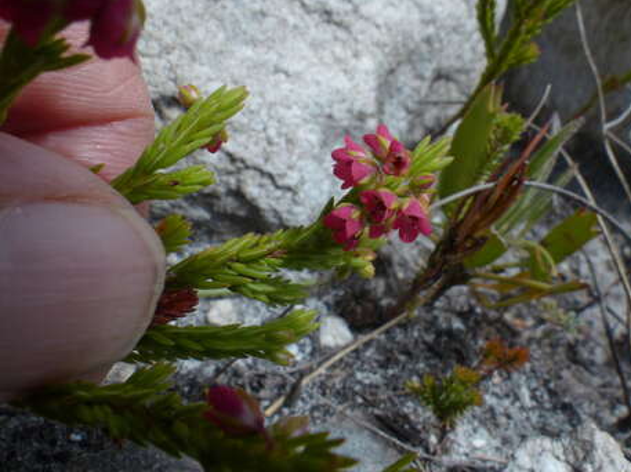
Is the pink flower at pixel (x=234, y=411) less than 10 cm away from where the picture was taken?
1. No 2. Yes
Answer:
2
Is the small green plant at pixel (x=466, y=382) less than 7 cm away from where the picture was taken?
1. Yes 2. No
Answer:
2
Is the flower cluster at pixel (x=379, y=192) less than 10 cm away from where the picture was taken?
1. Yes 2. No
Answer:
1
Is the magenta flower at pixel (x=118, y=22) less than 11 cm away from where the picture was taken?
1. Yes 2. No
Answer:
1
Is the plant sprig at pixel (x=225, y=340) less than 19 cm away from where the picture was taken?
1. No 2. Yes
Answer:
2
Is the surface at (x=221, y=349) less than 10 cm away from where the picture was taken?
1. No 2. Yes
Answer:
2
